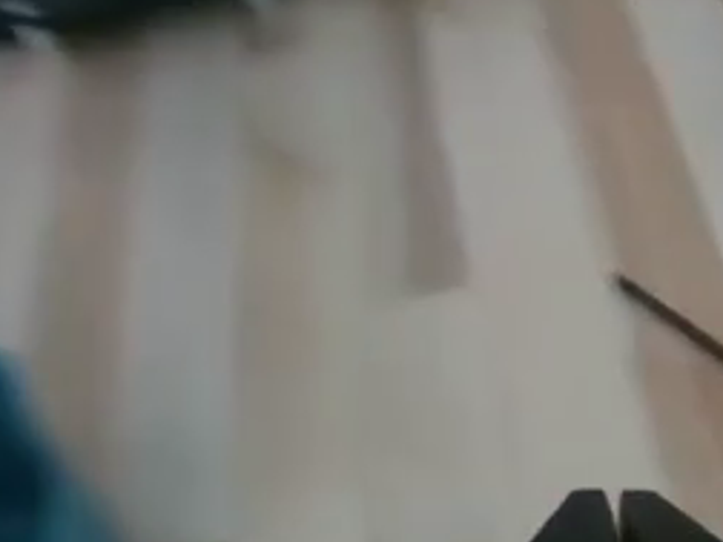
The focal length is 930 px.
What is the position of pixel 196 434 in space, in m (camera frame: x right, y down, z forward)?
(-0.055, 0.056, 0.330)

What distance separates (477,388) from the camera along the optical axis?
0.31 metres

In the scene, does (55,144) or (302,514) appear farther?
(55,144)

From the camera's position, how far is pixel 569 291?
32.3cm

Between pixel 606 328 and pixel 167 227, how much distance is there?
0.613ft

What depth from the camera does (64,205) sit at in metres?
0.43

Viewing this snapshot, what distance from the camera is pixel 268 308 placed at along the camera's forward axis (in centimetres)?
35.8

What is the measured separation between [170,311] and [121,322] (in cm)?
1.9

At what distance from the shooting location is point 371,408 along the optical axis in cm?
31.6

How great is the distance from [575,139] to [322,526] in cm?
18.2

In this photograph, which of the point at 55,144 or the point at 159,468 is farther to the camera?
the point at 55,144

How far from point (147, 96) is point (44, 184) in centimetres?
6.2

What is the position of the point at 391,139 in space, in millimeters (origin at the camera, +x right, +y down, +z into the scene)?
(14, -54, 399)

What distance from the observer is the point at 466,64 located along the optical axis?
1.366ft

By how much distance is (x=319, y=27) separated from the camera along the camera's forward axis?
0.46 metres

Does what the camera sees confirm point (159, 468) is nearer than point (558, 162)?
Yes

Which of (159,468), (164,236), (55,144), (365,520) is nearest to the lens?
(365,520)

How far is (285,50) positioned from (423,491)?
0.24m

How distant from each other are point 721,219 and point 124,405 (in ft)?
0.73

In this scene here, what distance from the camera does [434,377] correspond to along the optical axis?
0.32 metres

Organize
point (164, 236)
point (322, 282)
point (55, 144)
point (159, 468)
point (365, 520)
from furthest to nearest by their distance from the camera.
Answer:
point (55, 144)
point (164, 236)
point (322, 282)
point (159, 468)
point (365, 520)

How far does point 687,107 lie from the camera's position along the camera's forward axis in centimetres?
36.4

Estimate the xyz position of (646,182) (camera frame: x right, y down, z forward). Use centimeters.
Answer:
(10.8, -3.4, 34.5)
